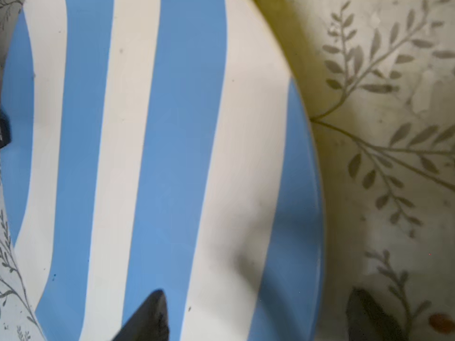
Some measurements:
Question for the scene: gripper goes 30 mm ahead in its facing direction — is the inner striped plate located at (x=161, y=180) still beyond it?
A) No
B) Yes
B
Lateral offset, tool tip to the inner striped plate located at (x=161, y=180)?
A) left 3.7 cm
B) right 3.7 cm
A
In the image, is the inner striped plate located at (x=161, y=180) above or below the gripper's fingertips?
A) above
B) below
A
